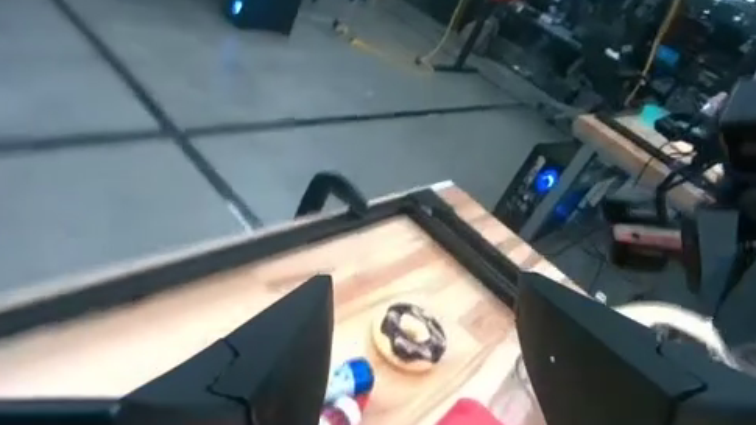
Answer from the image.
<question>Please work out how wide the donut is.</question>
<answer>7.6 cm</answer>
